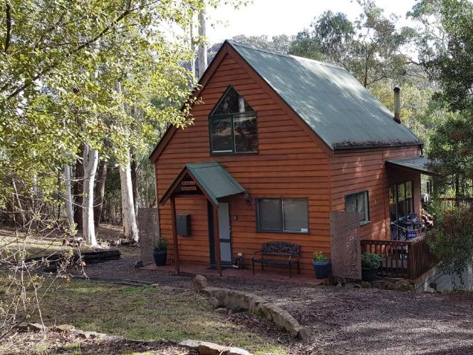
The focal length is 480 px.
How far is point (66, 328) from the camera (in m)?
7.691
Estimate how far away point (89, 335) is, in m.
7.414
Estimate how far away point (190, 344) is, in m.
6.762
